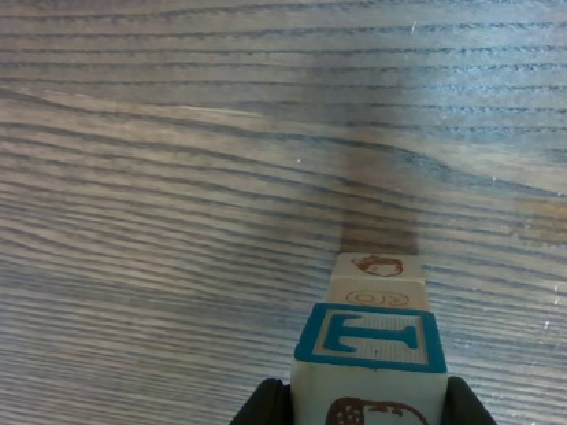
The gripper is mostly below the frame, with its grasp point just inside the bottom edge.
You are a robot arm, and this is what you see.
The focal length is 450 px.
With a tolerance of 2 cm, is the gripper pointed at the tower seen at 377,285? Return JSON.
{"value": true}

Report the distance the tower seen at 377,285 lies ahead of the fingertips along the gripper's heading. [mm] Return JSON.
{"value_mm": 50}

